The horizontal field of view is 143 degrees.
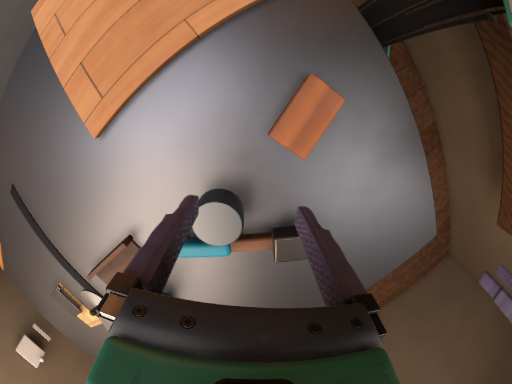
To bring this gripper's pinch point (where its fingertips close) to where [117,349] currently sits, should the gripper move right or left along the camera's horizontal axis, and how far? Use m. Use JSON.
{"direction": "left", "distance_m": 0.028}

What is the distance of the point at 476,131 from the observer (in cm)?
67.9

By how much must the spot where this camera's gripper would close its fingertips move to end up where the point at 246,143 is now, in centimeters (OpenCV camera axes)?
(-0.8, -9.1, 14.9)

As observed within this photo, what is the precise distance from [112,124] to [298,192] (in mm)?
354

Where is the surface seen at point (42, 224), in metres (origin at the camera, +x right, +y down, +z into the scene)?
(-0.614, 0.094, 0.357)

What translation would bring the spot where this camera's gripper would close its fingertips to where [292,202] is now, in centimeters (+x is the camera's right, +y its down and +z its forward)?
(7.1, 0.3, 19.1)

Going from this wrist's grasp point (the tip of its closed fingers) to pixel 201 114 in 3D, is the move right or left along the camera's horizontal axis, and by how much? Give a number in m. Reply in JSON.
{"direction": "left", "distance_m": 0.078}

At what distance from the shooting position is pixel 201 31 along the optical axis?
0.232 m

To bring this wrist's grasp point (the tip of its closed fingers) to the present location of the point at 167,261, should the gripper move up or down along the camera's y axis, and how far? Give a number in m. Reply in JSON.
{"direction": "down", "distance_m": 0.019}

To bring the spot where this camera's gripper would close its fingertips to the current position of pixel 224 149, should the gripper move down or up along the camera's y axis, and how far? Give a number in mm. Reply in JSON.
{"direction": "up", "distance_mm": 82}

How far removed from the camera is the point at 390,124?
309 mm

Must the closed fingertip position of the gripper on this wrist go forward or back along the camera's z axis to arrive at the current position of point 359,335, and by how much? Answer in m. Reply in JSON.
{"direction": "back", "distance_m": 0.121}

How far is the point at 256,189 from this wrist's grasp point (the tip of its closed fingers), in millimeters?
180

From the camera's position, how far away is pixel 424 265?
1559mm

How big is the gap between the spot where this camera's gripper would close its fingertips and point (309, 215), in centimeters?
5.0

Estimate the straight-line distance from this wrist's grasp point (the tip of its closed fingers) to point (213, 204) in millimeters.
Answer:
139

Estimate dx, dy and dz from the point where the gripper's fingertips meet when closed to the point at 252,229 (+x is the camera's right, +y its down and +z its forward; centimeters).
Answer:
(0.0, 5.4, 20.8)

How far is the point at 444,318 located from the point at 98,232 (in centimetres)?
257.2

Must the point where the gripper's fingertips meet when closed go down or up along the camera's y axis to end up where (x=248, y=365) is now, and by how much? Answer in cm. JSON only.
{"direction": "down", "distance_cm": 2.7}

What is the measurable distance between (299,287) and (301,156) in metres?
0.313
